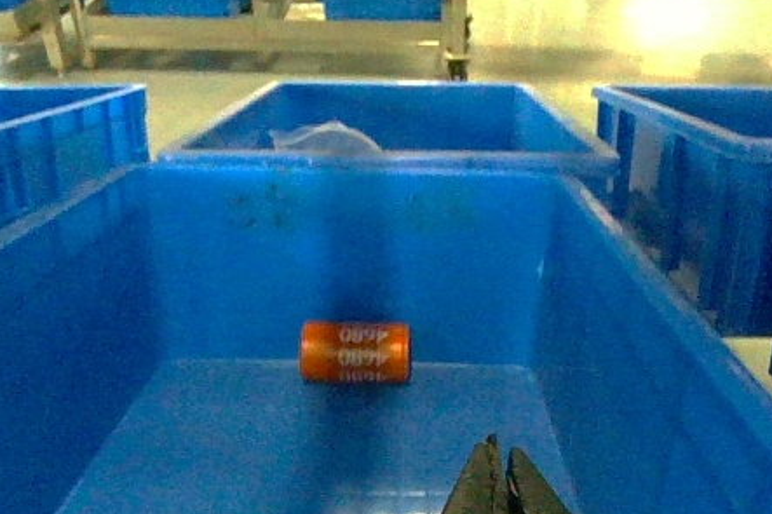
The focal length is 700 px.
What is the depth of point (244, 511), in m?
0.406
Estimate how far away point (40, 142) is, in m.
0.692
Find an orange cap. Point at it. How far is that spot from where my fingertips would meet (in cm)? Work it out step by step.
Where the fingertips would meet: pixel (478, 457), depth ≈ 10.1 cm
Orange cap: pixel (340, 352), depth ≈ 50.7 cm
Forward = object depth − fingertip depth = 50.7 − 10.1 = 40.6 cm
Right of the fingertips ≈ -6.4 cm
Down from the fingertips ≈ 1.6 cm
Total distance = √(forward² + right² + down²) = √(40.6² + (-6.4)² + 1.6²) = 41.1 cm
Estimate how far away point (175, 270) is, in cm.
52.3
